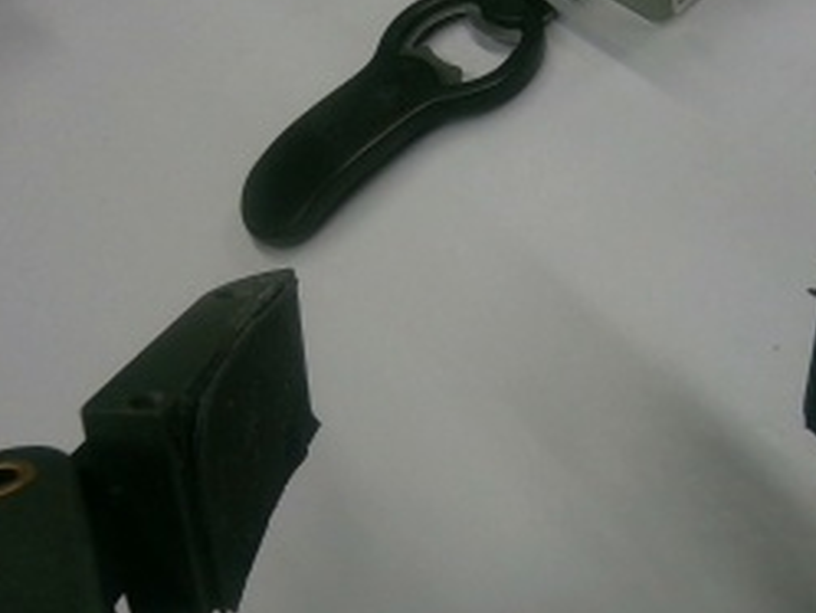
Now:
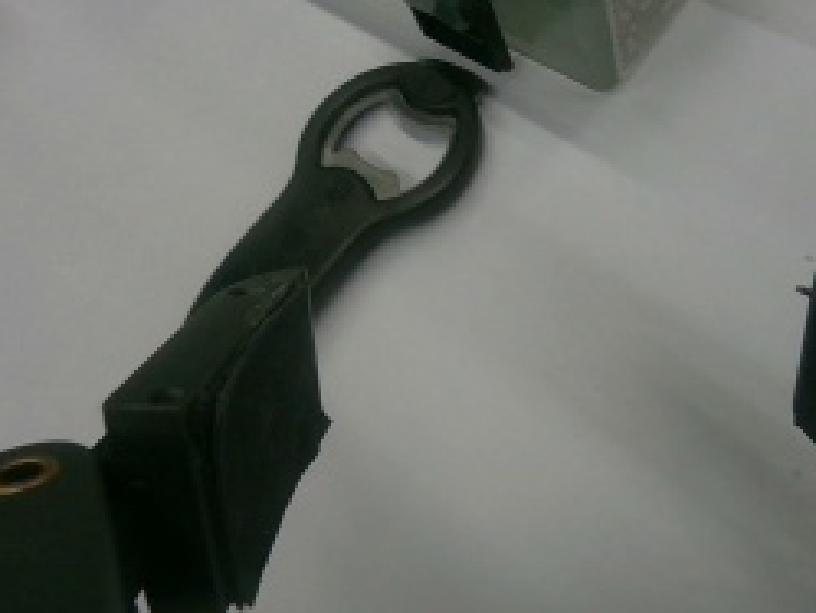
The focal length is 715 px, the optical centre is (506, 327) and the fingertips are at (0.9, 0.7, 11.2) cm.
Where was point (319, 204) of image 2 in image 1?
[389, 83]
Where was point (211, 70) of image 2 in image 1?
out of view
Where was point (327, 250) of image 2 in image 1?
[387, 119]
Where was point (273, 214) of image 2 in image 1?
[346, 88]
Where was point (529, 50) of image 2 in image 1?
out of view
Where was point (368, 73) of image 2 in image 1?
out of view
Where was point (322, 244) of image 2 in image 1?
[385, 113]
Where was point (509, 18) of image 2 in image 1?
out of view
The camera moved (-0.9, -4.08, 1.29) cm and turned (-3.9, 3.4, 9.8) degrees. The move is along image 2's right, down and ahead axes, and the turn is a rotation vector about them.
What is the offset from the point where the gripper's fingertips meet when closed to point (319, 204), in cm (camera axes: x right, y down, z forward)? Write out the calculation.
Match in image 1: (389, 83)
Lens distortion: small
Corrected for the turn = (389, 83) rotated by (3.9, -3.4, -9.8) degrees = (296, 52)
Parallax in y = 52 − 204 = -152 px
Pixels from centre = 52 − 327 = -275 px
Depth = (focal length × move down − pixels from centre × move ahead) ÷ parallax = (715 × (-4.08) − (-275) × 1.29) ÷ (-152) = (-2917.2 − (-354.75)) ÷ (-152) = -2562.45 ÷ (-152) = 16.9 cm
Right of the camera = (x − centre x) × depth ÷ focal length = (319 − 506) × 16.9 ÷ 715 = -4.4 cm
Down from the camera = (y − centre y) × depth ÷ focal length = (204 − 327) × 16.9 ÷ 715 = -2.9 cm
From the fingertips = (right, down, depth) − fingertips = (-4.4, -2.9, 16.9) − (0.9, 0.7, 11.2) = (-5.3, -3.6, 5.7) cm
Would closing now pinch that exact spot? no
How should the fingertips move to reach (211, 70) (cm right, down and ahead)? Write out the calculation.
Match in image 1: out of view, so can't triangulate
Depth by eye ≈ 20.6 cm
Right of the camera = (x − centre x) × depth ÷ focal length = (211 − 506) × 20.6 ÷ 715 = -8.5 cm
Down from the camera = (y − centre y) × depth ÷ focal length = (70 − 327) × 20.6 ÷ 715 = -7.4 cm
From the fingertips = (right, down, depth) − fingertips = (-8.5, -7.4, 20.6) − (0.9, 0.7, 11.2) = (-9.4, -8.1, 9.4) cm
Would closing now pinch that exact spot? no
